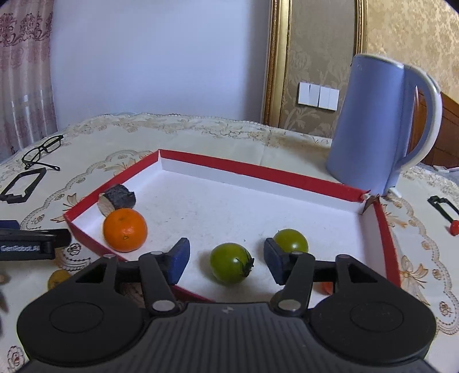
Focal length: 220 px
width across the green tomato seen at [231, 263] (centimeters) = 3.2
the blue kettle depth (from camera) (centimeters) = 28.6
true distance the green tomato seen at [231, 263] to the blue kettle seen at [369, 157] (centimeters) = 28.1
